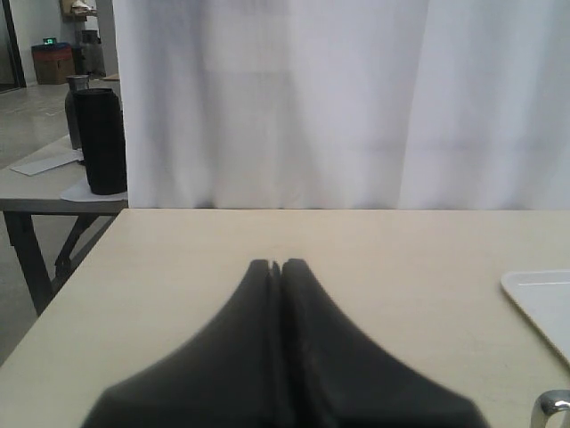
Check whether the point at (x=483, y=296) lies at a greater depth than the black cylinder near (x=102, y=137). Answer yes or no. no
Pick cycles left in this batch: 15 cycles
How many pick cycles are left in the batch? There are 15 cycles left in the batch.
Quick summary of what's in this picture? A dark gripper points out over a mostly bare light tabletop with a white curtain or sheet behind it, a white tray-like item at the right edge, and a black cylinder on another table at the left.
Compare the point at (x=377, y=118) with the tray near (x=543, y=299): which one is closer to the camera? tray near (x=543, y=299)
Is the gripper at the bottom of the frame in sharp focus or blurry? It's blurry, while the table and background are noticeably sharper.
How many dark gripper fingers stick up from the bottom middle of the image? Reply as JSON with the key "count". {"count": 2}
